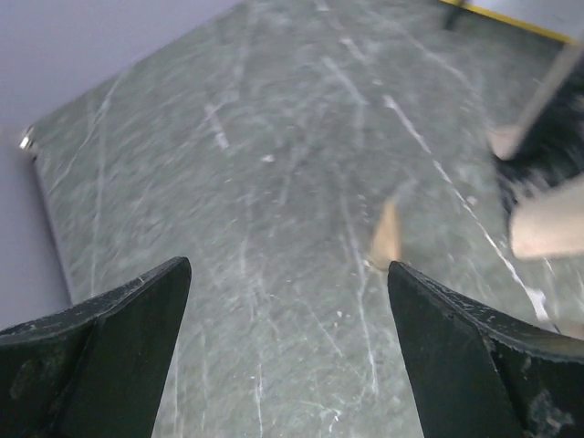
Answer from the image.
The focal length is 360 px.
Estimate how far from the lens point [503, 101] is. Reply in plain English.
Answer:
It's about 17.4 in away.
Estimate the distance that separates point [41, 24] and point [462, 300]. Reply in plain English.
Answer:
Straight line: 23.7 in.
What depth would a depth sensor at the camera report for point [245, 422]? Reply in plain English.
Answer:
I'd estimate 16.0 in.
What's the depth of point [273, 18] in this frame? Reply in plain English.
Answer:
The camera is 21.4 in from point [273, 18].
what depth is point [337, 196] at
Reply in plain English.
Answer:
Close to 17.8 in.
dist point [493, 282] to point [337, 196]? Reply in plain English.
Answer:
They're about 8.0 in apart.
